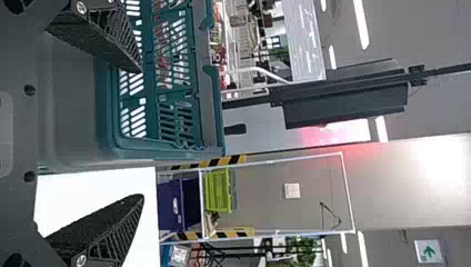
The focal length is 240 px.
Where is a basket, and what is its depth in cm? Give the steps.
Pixel: (220, 180)
Edge pixels: (220, 170), (220, 211)
Size in pixels = 211 - 170 = 41 px
Real size ≈ 31.8 cm
Depth = focal length · real size / size in pixels = 240 · 31.8 / 41 = 186.1 cm
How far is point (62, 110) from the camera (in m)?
0.171
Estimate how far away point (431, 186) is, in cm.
187.4
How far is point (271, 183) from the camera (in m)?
2.145
